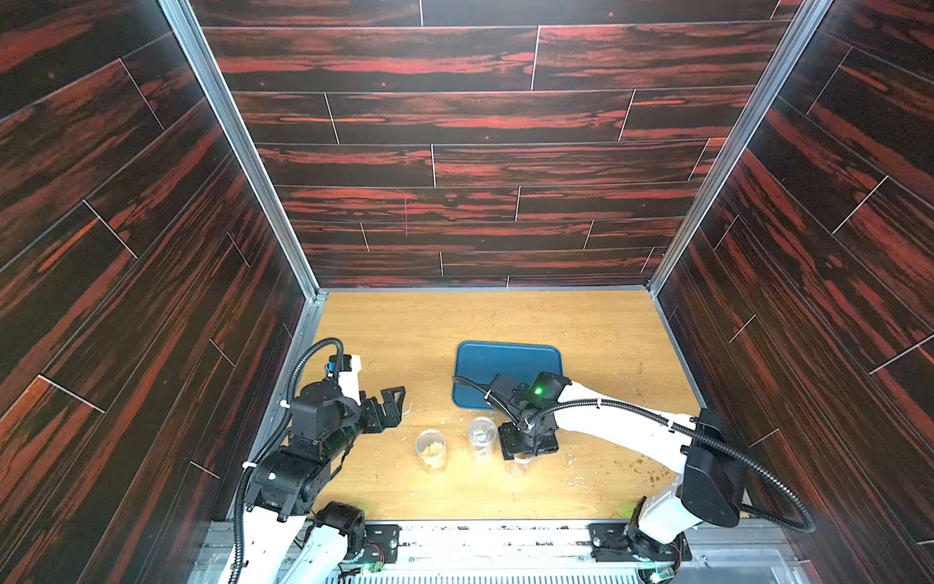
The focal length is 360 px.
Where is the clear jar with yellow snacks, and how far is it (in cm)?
(430, 443), 81.9 cm
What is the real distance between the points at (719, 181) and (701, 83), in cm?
26.4
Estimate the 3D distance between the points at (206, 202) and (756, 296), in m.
1.24
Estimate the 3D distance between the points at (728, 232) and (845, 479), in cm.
57.5
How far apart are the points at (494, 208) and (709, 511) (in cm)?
81.2
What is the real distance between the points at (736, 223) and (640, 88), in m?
0.40
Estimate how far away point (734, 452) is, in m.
0.40
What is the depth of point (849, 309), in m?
0.62
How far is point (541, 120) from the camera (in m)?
0.82
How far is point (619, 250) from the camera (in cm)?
113.4
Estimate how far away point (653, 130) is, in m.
0.85
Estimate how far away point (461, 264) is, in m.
1.16
